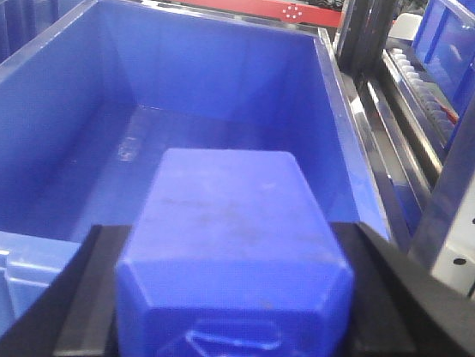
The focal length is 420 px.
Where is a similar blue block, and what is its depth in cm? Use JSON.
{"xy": [234, 269], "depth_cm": 7.0}
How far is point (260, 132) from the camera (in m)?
0.695
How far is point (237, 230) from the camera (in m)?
0.079
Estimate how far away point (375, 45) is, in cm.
97.1
